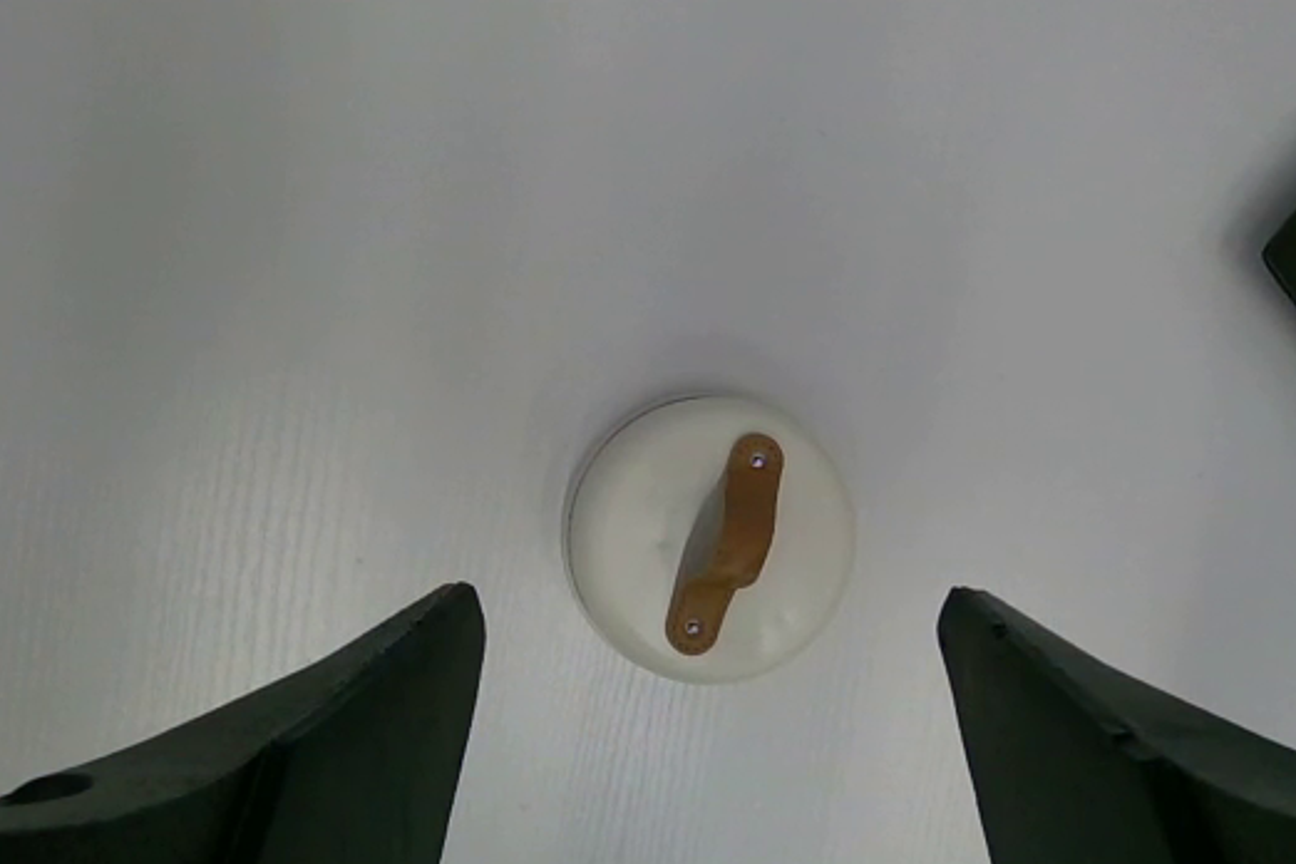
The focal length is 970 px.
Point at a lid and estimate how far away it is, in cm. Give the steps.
Location: (798, 535)
Edges: (580, 604), (838, 475)
Size in pixels = √((838 - 580)² + (604 - 475)²) = 288 px
True size ≈ 10.7 cm
Distance = focal length · true size / size in pixels = 970 · 10.7 / 288 = 36.0 cm
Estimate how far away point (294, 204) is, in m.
0.33
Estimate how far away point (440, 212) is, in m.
0.34
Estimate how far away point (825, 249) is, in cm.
37.3
